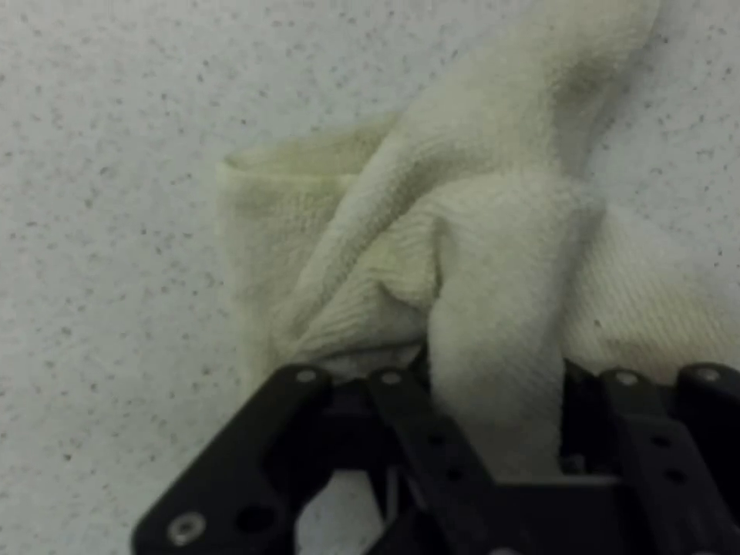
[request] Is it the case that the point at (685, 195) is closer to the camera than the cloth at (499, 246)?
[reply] no
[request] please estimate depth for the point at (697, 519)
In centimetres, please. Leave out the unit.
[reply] 7.6
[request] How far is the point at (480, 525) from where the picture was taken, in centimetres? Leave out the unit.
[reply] 7.5
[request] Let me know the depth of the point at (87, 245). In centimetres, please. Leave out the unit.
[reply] 15.0
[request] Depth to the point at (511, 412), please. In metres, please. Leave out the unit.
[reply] 0.127
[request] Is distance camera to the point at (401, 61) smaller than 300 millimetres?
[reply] yes
